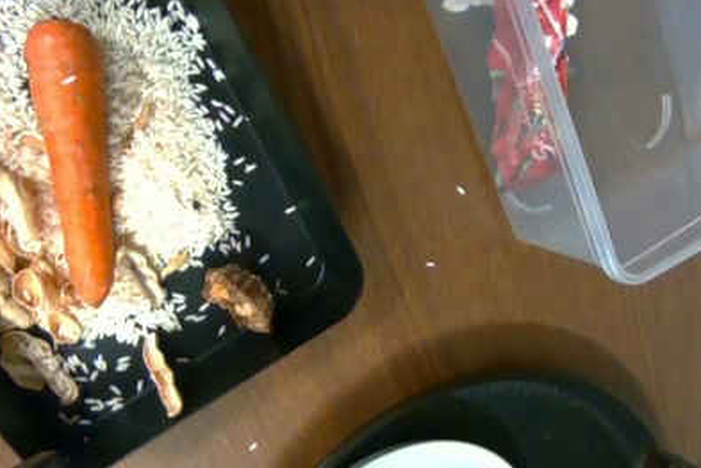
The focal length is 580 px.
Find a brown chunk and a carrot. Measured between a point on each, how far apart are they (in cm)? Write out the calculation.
Brown chunk: at (238, 292), depth ~ 30.7 cm
Carrot: at (63, 50), depth ~ 24.9 cm
Offset across the image ~ 12.4 cm
Depth offset = 30.7 - 24.9 = 5.8 cm
Straight-line distance = sqrt(offset across the image**2 + depth offset**2) = sqrt(12.4**2 + 5.8**2) = 13.7 cm
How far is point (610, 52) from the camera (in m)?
0.38
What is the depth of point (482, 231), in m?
0.37
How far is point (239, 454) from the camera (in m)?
0.34
